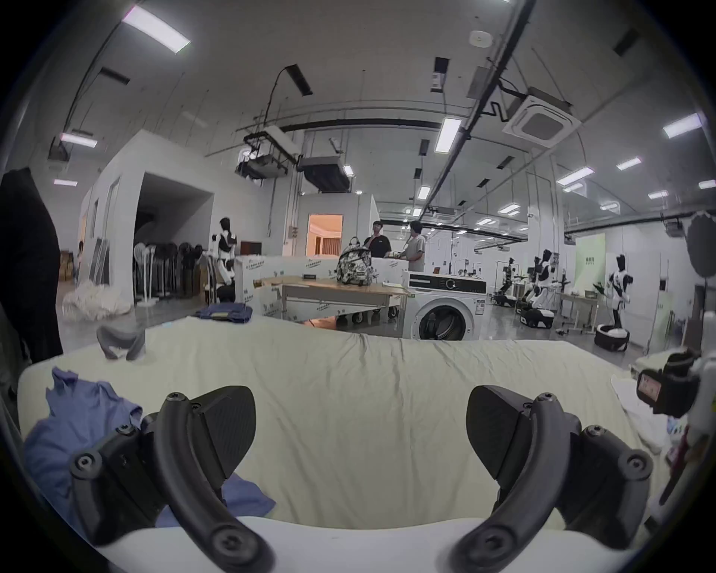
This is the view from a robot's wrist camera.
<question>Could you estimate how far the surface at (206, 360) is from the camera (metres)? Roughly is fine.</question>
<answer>0.47 metres</answer>
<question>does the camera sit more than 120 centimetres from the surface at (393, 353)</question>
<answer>No</answer>
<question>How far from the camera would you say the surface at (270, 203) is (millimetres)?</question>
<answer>5774 millimetres</answer>
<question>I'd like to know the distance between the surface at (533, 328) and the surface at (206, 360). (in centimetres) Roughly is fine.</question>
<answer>479 centimetres</answer>
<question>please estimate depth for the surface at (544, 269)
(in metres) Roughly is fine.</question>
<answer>3.06 metres</answer>
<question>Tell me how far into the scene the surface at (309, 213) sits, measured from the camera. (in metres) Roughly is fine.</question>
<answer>6.44 metres</answer>
